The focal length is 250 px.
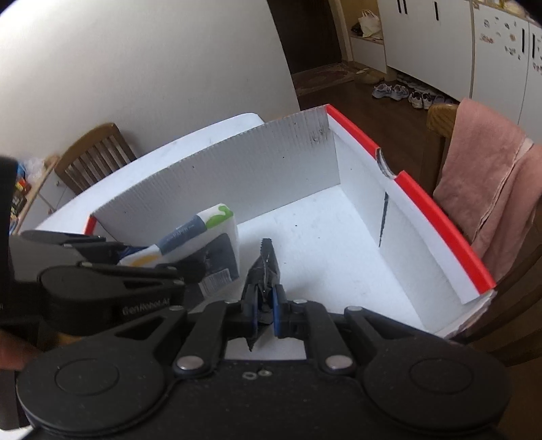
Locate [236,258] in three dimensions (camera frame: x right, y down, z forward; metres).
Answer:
(-0.027, 0.025, 0.234)

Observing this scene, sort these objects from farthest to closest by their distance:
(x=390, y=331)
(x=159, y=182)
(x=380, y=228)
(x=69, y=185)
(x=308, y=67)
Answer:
(x=308, y=67) > (x=69, y=185) > (x=159, y=182) > (x=380, y=228) > (x=390, y=331)

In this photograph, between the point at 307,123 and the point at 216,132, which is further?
the point at 216,132

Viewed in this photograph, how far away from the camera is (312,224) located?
26.6 centimetres

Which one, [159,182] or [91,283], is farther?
[159,182]

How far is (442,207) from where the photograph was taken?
39.4 centimetres

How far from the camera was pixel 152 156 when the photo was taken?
19.78 inches

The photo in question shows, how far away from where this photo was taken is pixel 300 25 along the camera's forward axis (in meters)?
1.989

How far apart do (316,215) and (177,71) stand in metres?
1.050

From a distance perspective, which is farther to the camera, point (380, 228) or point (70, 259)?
point (380, 228)

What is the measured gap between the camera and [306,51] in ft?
7.316

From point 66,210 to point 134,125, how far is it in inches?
26.96

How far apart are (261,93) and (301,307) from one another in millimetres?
1228

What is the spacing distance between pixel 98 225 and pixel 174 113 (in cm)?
102.5

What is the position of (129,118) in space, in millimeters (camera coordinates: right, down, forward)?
(-655, -542, 994)

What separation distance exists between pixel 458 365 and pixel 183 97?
1.250m

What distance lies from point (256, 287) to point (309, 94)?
7.917 feet

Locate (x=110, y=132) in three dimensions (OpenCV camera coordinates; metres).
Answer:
(-0.698, -0.446, 0.917)

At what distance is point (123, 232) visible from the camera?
25.8 centimetres

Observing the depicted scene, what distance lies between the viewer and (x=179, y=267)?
183 mm

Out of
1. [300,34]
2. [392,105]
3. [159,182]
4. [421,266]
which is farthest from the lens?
[300,34]

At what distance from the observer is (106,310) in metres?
0.096

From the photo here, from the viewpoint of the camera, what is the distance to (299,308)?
101 mm
